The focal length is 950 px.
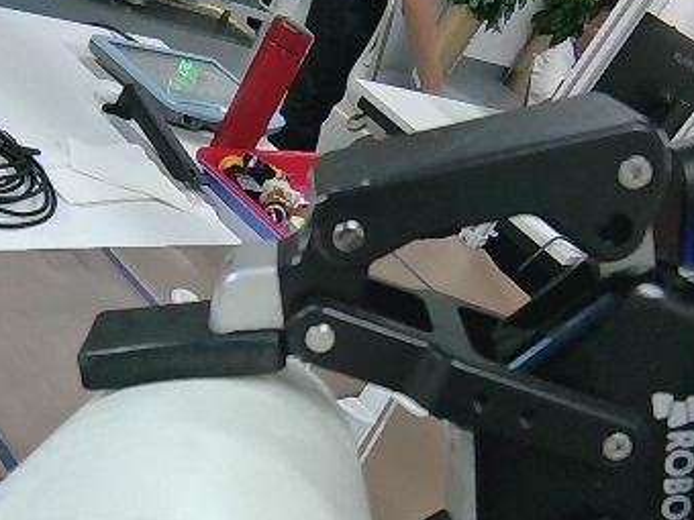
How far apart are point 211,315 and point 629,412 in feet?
0.26

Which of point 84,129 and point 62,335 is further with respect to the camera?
point 84,129

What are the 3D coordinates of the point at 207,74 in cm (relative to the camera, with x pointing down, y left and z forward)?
(-30.9, 23.4, 160.4)

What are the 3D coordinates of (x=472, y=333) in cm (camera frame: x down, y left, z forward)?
(1.5, -2.5, 18.8)

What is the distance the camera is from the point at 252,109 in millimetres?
1392

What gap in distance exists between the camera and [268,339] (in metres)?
0.17

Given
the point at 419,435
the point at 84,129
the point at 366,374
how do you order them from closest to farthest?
the point at 366,374, the point at 419,435, the point at 84,129

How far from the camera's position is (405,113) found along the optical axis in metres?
2.19

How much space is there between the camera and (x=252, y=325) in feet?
0.56

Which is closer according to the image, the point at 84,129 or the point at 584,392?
the point at 584,392

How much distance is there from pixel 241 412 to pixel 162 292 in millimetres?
733

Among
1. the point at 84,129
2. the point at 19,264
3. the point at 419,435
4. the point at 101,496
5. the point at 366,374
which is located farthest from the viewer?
the point at 84,129

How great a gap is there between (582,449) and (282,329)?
59 millimetres

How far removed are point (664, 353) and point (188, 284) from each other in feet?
2.54

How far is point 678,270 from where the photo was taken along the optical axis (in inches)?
7.17

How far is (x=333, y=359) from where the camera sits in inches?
6.57

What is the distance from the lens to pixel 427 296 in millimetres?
190

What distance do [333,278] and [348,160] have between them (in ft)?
0.07

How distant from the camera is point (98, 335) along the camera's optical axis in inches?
6.87

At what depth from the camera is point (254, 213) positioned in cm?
124.8

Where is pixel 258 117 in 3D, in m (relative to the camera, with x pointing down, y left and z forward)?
(-0.208, 0.130, 1.399)

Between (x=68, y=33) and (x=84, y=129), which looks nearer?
(x=84, y=129)

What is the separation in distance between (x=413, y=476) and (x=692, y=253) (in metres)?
0.67
